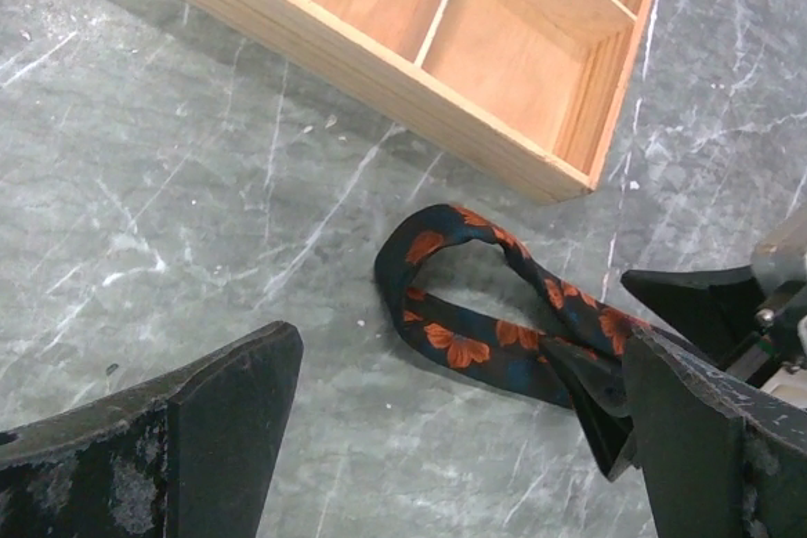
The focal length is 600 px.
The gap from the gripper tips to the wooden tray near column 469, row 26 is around 244 millimeters.
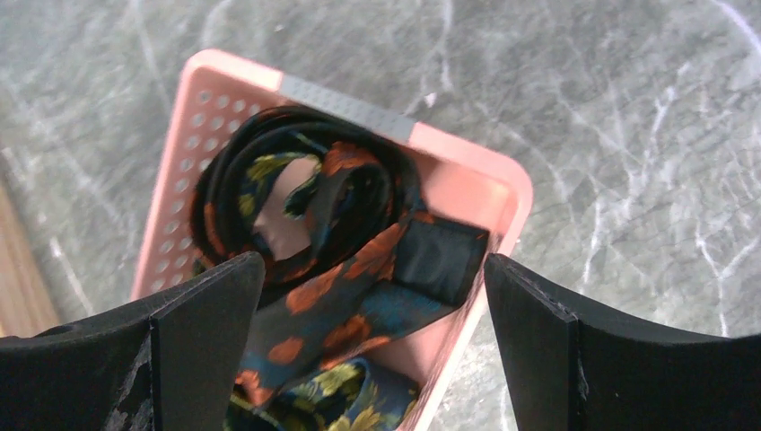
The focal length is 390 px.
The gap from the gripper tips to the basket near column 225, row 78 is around 158 millimeters.
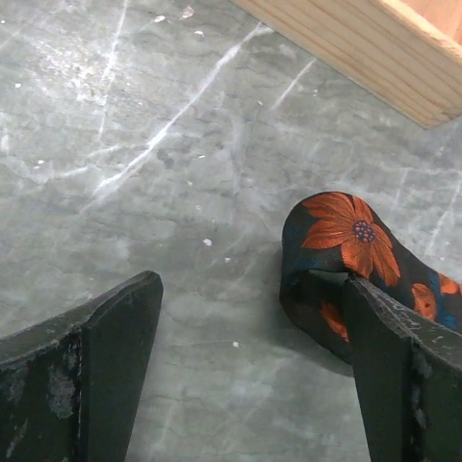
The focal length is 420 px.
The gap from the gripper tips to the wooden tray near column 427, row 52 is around 119 millimeters.
